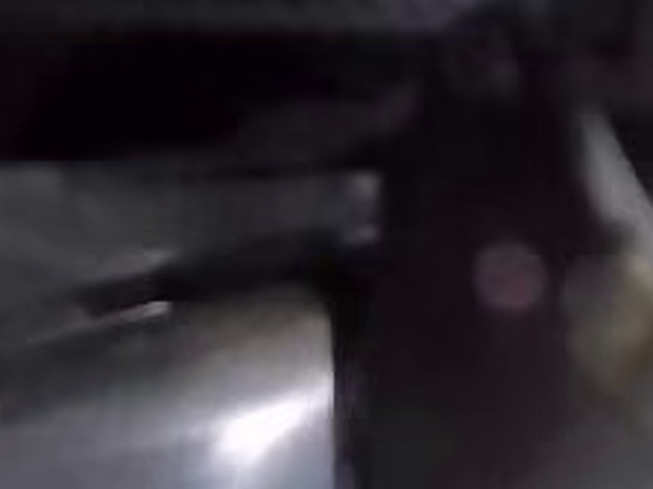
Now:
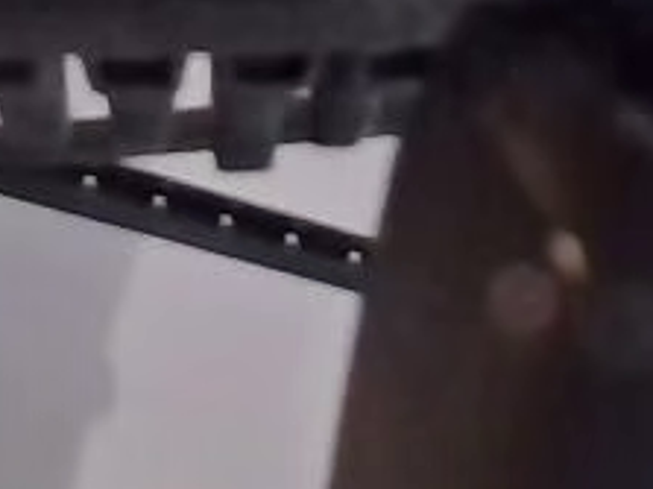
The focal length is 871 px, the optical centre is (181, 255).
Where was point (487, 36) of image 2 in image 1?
on the gripper
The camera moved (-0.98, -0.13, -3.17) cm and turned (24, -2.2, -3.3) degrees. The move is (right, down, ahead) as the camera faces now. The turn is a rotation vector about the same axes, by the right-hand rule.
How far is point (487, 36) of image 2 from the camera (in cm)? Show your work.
Same point in image 1: it moves with the camera, so can't triangulate
Depth: about 5.4 cm
